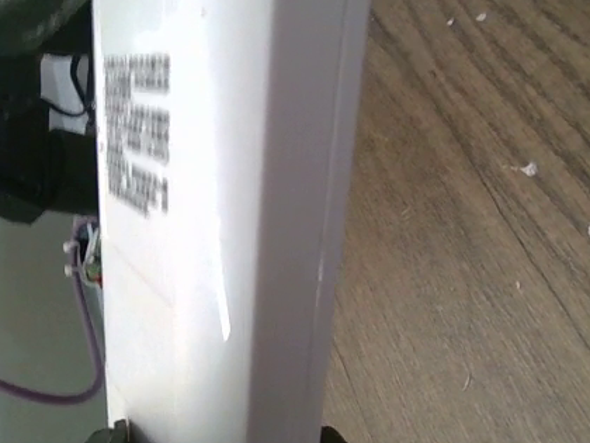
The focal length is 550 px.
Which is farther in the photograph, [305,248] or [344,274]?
[344,274]

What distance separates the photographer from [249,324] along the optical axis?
62 millimetres

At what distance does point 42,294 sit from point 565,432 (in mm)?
510

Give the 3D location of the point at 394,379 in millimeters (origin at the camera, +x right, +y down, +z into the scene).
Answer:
(43, 68, 240)

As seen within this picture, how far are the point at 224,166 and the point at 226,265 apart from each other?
0.011 meters

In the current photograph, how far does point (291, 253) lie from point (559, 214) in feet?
0.558

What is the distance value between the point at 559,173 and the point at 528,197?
0.013 meters

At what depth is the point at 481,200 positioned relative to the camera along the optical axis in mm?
225

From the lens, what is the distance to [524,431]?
0.199 meters

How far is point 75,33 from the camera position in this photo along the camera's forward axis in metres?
0.123

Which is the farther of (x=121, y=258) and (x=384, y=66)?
(x=384, y=66)

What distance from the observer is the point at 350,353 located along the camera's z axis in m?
0.258

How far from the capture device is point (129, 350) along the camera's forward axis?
0.287ft

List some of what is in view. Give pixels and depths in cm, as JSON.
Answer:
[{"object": "printed label", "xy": [136, 135], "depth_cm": 7.4}]

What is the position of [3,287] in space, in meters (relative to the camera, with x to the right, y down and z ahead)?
(-0.371, 0.083, 0.655)

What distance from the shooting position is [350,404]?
25.4 centimetres

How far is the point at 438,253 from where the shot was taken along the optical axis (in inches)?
9.23
